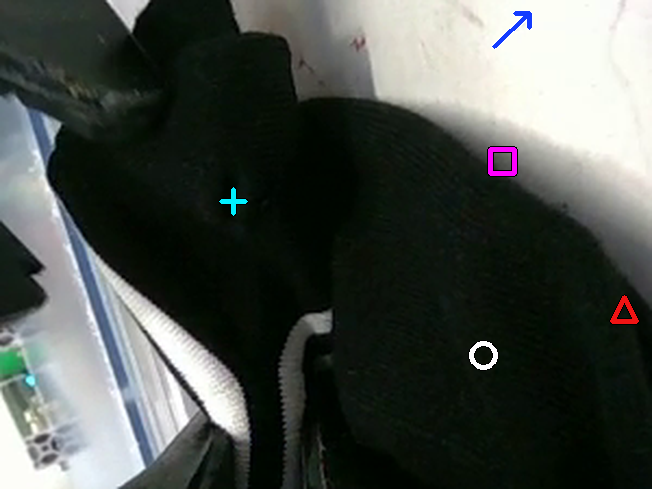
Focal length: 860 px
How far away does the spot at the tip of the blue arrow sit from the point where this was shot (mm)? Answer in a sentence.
It's 79 mm away.

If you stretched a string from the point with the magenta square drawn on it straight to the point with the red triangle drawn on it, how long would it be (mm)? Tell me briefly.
Roughly 21 mm in a straight line.

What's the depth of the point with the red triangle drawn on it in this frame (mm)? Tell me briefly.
Roughly 76 mm.

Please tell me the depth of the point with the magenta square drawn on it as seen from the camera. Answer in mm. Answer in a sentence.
The camera is 89 mm from the point with the magenta square drawn on it.

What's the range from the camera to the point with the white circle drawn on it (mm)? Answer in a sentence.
I'd say 87 mm.

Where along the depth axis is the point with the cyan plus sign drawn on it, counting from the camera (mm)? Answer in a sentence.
It's roughly 107 mm from the lens.

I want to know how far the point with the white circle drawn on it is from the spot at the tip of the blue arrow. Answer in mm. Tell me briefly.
Estimated: 33 mm.

